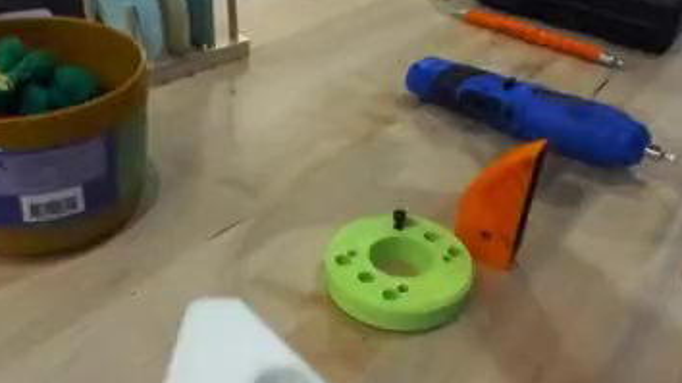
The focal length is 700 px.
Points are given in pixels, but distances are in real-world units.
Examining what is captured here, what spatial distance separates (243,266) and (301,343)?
0.071 metres

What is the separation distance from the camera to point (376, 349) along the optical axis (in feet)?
1.237

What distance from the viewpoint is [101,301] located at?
1.298 ft

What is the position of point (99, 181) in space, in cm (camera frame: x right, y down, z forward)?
(-13.6, -0.5, 40.4)

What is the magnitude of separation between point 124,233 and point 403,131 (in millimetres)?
239

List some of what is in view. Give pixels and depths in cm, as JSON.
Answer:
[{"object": "small dark screw", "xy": [401, 220], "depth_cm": 43.2}, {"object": "bucket", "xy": [22, 129], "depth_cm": 36.2}]

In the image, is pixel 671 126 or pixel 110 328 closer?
pixel 110 328

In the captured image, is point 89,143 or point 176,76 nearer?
point 89,143

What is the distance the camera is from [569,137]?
0.536 meters

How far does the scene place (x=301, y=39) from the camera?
715 mm

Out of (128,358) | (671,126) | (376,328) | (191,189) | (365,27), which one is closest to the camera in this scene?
(128,358)

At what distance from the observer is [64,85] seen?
44.9 centimetres

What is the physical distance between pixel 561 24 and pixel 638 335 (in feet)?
1.574

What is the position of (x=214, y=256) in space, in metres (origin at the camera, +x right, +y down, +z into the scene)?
(-0.077, 0.040, 0.432)

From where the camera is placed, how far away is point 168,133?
0.547m

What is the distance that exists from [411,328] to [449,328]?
0.024m

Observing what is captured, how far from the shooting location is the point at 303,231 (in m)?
0.457

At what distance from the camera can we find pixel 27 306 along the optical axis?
38.8cm
